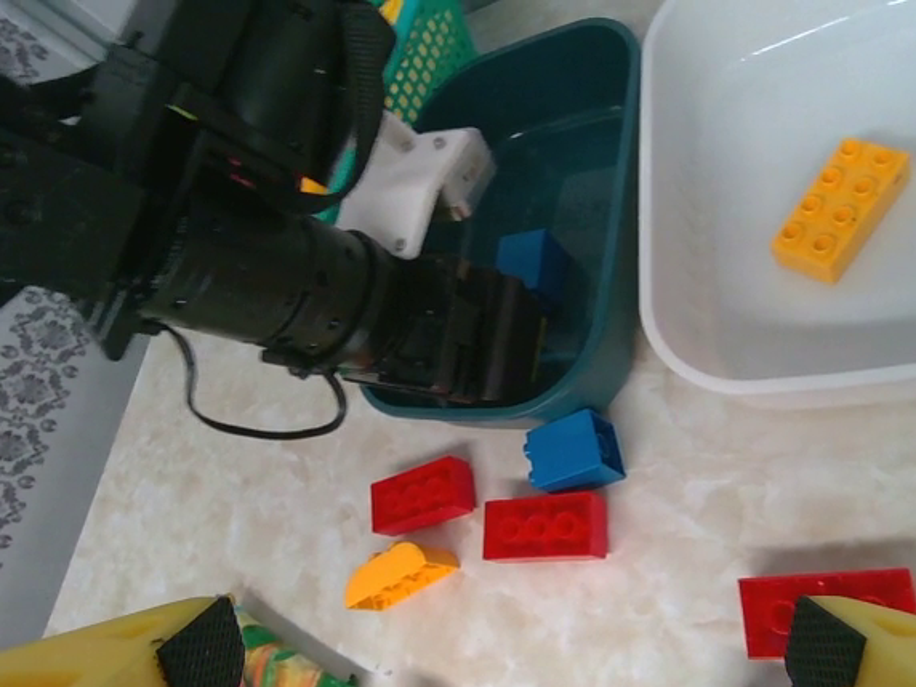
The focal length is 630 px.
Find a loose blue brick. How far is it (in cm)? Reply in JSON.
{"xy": [574, 447], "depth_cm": 31.7}
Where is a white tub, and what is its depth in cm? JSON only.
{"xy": [689, 321], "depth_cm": 31.7}
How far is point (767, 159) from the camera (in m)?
0.342
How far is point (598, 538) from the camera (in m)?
0.313
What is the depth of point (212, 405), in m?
0.567
